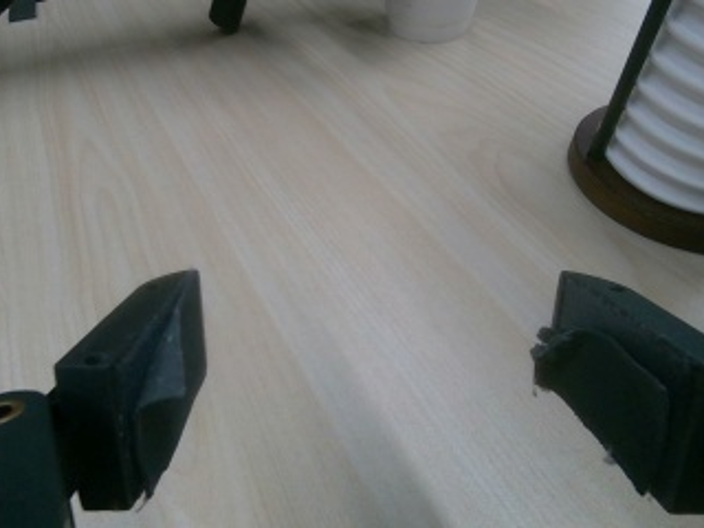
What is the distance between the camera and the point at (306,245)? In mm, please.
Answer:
213mm
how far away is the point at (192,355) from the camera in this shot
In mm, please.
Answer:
89mm
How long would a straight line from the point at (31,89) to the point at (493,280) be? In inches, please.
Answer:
12.3in
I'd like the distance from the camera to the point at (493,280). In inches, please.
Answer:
7.9in
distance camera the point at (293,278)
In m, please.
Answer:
0.201m
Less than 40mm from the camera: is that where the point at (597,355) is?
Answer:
no
